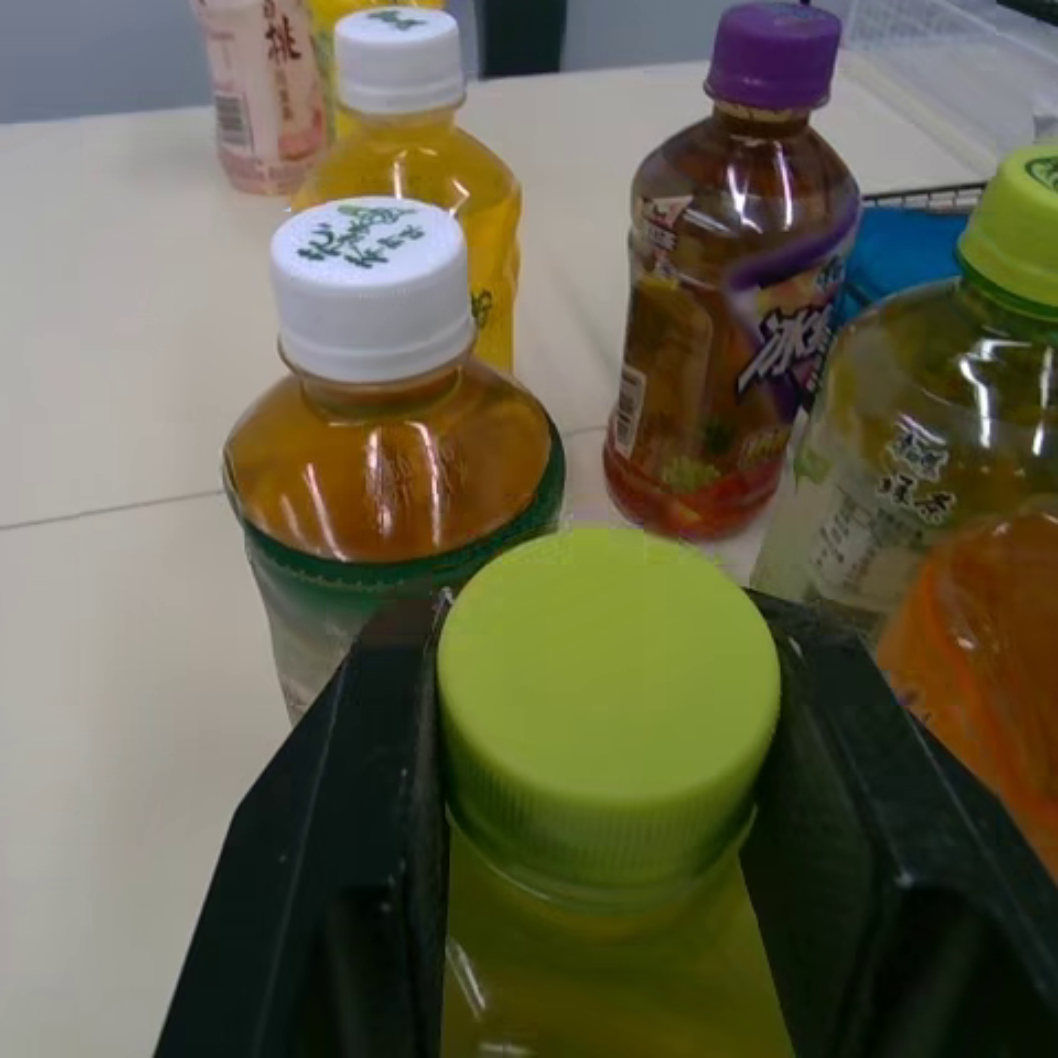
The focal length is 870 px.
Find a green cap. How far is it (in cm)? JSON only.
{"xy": [613, 682], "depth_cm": 7.4}
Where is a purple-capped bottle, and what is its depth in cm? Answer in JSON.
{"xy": [746, 203], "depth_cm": 22.0}
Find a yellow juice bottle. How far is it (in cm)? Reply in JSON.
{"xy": [406, 148], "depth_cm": 21.0}
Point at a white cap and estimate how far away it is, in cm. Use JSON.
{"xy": [366, 270], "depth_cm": 12.5}
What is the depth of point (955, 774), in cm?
6.3
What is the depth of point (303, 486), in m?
0.142
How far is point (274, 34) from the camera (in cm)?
43.1
